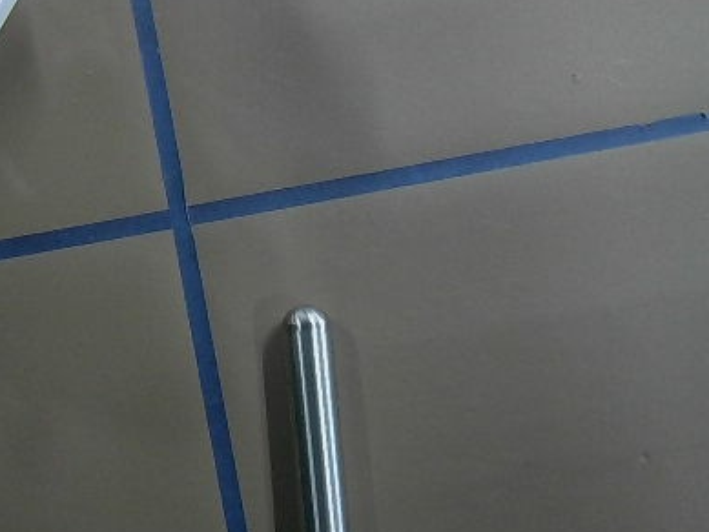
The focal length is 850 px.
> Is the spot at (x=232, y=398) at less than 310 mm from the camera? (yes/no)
no
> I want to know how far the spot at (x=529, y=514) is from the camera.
Looks like 426 mm.
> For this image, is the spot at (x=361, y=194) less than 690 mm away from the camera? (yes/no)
yes
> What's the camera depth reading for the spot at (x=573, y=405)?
Roughly 428 mm from the viewpoint.
